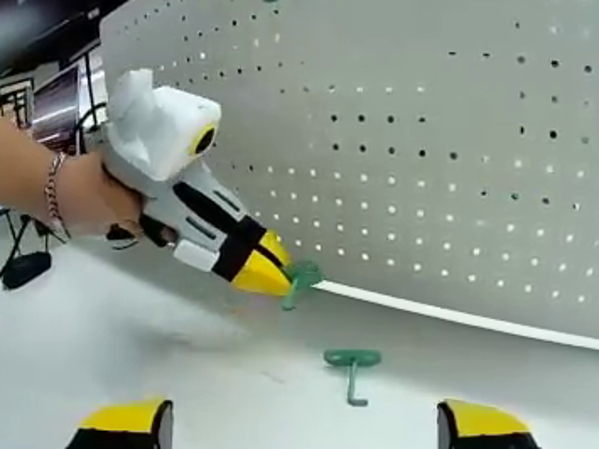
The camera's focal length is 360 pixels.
[request] Tell me the distance from the viewpoint to pixel (328, 86).
[reply] Approximately 0.292 m.
[request] Give me the range from the camera to pixel (542, 76).
[reply] Its depth is about 0.193 m.
[request] Pixel (14, 345): less than 0.21 m from camera? Return a boolean.
[reply] false
[request] Does pixel (125, 174) appear closer to the camera than pixel (191, 208) in this picture? Return a boolean.
[reply] true
[request] Range to pixel (142, 397)?
[reply] Approximately 0.248 m.
[request] Pixel (191, 208) is how far from pixel (41, 427)?
[reply] 0.235 m or so.
[request] i need the depth for pixel (41, 427)
[reply] 0.205 m or so.
[request] Pixel (328, 86) from pixel (142, 397), distance?
[reply] Best guess: 0.305 m.
